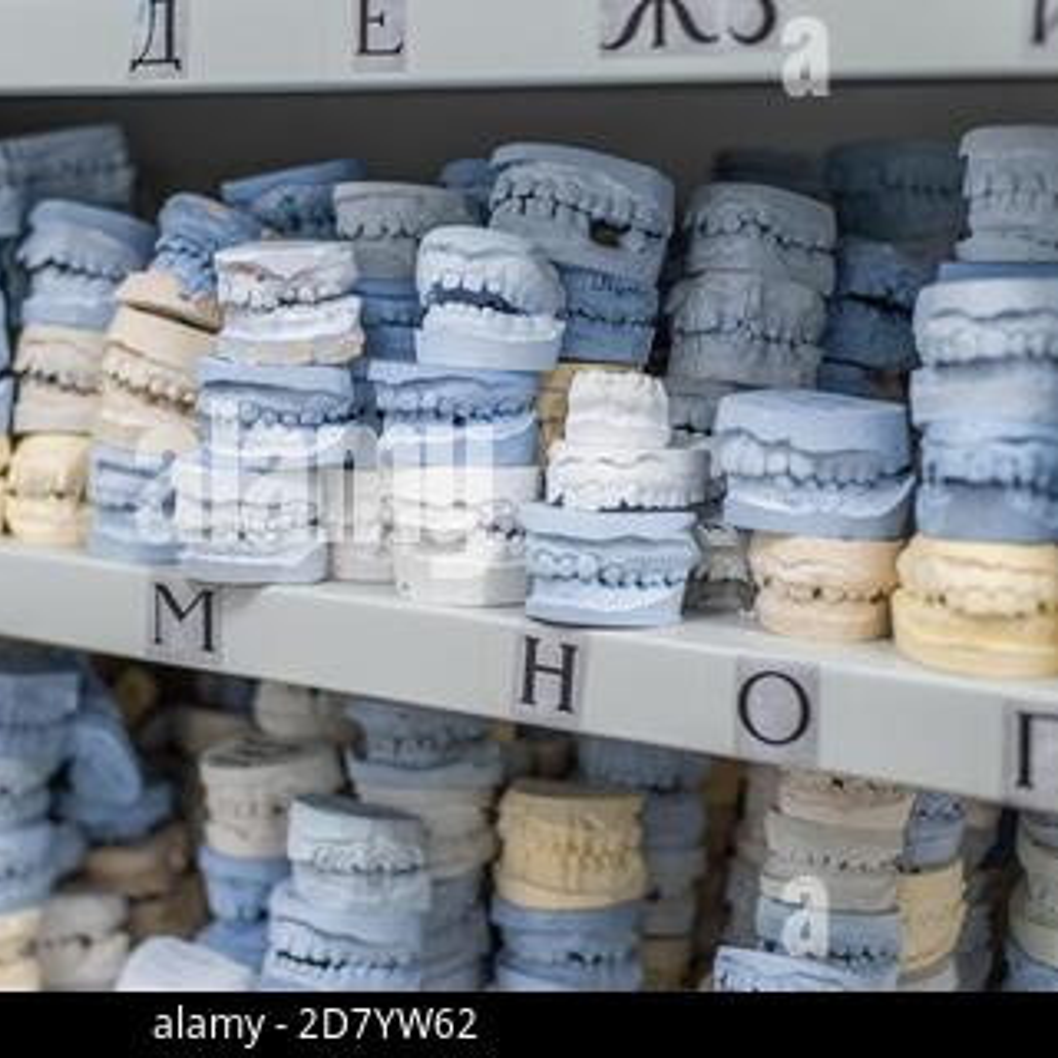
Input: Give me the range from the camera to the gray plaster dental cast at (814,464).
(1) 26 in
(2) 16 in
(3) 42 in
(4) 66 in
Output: 3
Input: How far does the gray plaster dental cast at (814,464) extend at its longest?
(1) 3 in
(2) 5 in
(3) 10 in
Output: 1
